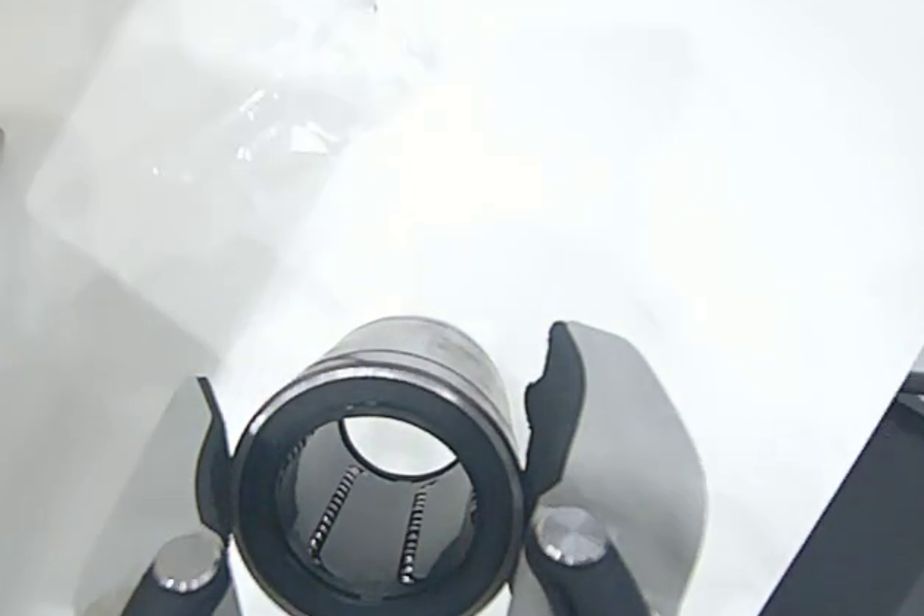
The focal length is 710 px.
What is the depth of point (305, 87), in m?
0.257
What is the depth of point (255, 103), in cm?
25.9
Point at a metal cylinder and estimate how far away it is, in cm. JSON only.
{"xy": [400, 568], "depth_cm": 11.9}
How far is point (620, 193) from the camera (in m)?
0.254
